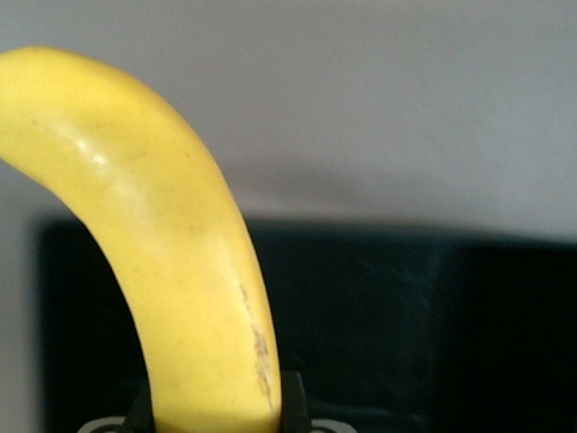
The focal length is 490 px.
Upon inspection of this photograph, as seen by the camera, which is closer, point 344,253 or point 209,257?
point 209,257

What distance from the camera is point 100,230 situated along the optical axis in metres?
0.11

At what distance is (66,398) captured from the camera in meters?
0.36

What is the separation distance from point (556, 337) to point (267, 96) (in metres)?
0.25

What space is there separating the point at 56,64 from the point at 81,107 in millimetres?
14

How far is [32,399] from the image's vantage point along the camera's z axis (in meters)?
0.36

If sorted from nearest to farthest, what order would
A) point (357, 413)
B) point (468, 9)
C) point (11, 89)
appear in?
point (11, 89) → point (468, 9) → point (357, 413)

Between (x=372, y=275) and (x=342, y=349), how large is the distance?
0.205ft

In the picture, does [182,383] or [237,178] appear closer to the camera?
[182,383]

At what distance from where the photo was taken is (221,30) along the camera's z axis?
339 millimetres

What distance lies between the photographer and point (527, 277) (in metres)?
0.35

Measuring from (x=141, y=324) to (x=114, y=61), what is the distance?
0.892 ft

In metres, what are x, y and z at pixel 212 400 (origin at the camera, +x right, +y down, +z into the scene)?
(-0.019, 0.045, 0.116)

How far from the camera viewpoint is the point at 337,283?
0.37m

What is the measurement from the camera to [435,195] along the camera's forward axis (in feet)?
1.21

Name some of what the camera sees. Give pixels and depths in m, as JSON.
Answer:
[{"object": "banana", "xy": [169, 288], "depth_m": 0.111}, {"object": "box", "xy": [452, 340], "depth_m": 0.384}]

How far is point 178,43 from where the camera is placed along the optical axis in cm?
33.8

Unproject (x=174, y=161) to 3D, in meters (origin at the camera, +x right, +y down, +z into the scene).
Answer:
(-0.026, -0.013, 0.111)
